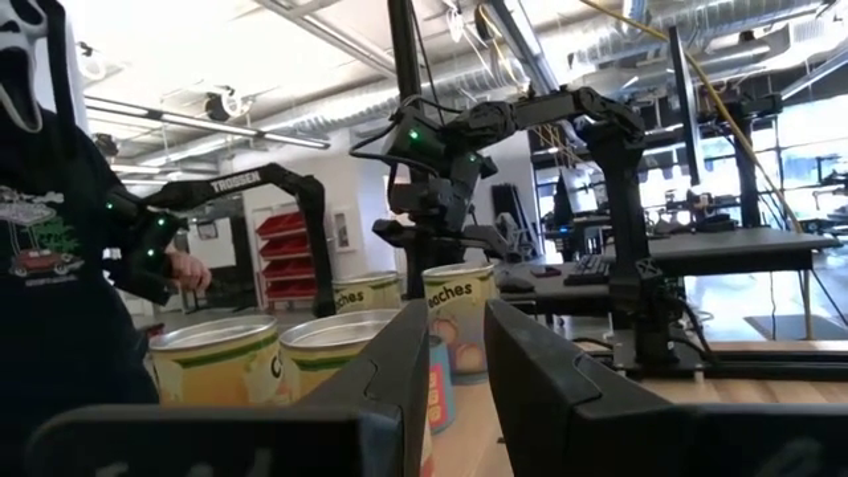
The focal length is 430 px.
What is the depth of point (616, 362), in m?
0.69
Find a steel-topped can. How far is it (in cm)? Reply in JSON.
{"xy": [366, 292], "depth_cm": 40.1}
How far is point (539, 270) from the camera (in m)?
1.47
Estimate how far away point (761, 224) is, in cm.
131.9
